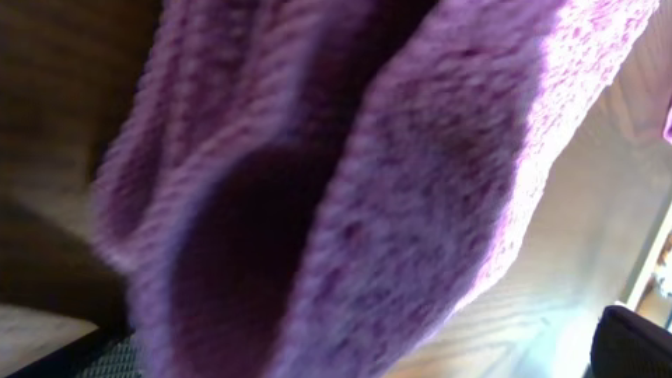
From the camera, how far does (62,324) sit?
0.087 metres

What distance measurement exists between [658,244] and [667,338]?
3.946 ft

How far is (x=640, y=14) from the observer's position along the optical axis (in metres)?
0.115

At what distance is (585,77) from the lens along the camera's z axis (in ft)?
0.378

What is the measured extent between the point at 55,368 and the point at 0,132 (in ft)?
0.113

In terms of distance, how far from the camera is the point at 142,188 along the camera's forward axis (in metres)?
0.077

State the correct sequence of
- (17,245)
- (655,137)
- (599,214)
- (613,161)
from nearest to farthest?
1. (17,245)
2. (613,161)
3. (599,214)
4. (655,137)

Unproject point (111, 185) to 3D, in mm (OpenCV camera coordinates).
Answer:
(-36, -1, 77)

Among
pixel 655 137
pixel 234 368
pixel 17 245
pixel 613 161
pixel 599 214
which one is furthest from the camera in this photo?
pixel 655 137

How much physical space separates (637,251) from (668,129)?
0.340m

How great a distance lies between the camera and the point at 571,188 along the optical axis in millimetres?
297

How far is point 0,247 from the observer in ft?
0.246

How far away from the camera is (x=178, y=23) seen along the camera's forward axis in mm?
71

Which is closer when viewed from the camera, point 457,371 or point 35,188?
point 35,188

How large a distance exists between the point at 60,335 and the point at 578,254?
1.343 ft

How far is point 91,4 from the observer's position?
69 mm

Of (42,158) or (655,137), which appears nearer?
(42,158)

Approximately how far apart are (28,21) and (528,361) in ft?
1.458

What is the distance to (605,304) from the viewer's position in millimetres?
689

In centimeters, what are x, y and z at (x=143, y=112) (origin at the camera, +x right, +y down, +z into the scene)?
(-3.1, -1.2, 7.6)

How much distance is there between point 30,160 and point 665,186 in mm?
878

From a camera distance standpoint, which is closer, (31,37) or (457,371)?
(31,37)

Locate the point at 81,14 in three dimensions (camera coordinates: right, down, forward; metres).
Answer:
(-0.037, -0.026, 0.069)
